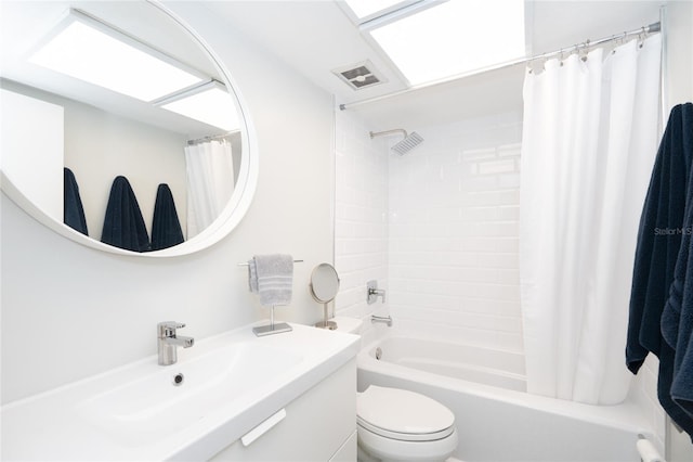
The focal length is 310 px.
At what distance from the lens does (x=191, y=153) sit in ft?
3.82

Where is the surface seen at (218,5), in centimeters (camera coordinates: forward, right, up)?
(122, -50, 88)

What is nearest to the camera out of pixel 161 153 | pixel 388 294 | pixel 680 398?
pixel 680 398

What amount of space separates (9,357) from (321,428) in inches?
31.5

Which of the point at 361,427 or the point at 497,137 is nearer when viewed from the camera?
the point at 361,427

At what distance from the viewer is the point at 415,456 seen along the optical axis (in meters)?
1.21

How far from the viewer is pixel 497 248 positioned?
90.0 inches

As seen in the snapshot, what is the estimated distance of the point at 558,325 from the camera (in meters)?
1.52

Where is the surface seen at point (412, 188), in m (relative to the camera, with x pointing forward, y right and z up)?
(2.62, 0.55, 0.36)

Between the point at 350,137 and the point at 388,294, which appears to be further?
the point at 388,294

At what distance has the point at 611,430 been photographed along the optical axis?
126cm

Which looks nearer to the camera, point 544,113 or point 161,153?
point 161,153

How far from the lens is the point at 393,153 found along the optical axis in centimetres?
269

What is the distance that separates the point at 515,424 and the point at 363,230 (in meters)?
1.39

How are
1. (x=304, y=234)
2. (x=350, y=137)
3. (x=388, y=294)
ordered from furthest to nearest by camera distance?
(x=388, y=294) → (x=350, y=137) → (x=304, y=234)

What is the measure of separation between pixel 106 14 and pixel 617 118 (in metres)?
1.96

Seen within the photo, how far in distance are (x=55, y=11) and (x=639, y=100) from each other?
211 cm

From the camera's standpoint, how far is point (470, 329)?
2352 mm

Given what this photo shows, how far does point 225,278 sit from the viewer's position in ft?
4.13

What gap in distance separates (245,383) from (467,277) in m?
1.86

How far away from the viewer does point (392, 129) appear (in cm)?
250

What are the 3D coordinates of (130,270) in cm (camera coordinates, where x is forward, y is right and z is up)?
(95, -66, -12)

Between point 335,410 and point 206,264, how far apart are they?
2.28 ft
